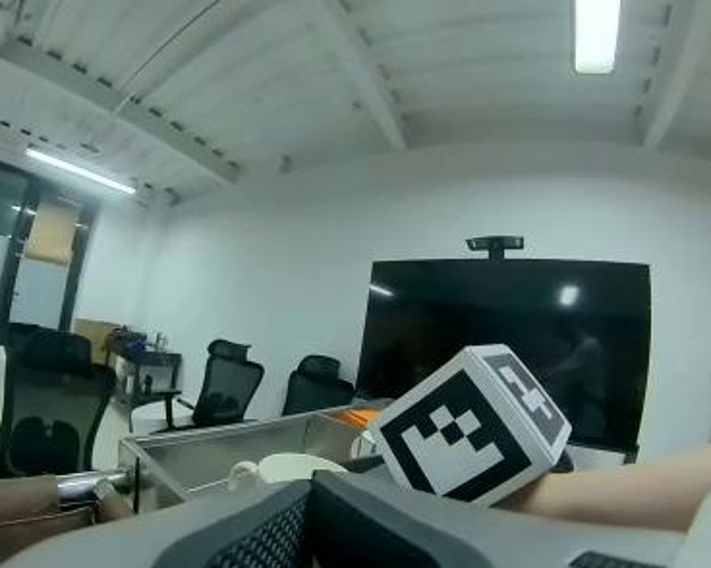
Judge whether point <561, 225> lies more than 1 m away from the camera.
A. Yes
B. No
Answer: A
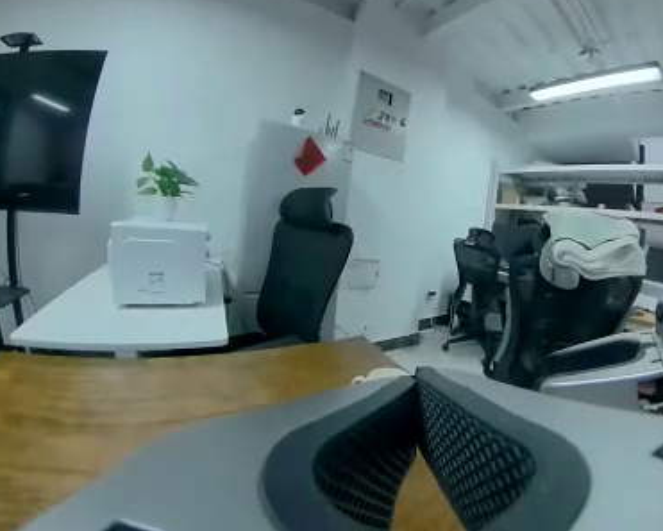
Judge whether point <551, 90> lies more than 0.88 m away from the camera.
A. No
B. Yes
Answer: B
